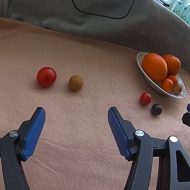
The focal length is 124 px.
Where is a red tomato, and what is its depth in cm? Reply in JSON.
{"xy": [46, 76], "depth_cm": 18.7}
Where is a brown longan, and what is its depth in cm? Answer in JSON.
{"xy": [76, 82], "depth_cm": 19.7}
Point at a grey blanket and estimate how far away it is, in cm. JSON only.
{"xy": [99, 3], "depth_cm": 26.6}
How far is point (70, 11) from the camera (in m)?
0.289
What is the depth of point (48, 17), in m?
0.310
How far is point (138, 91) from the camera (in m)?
0.241
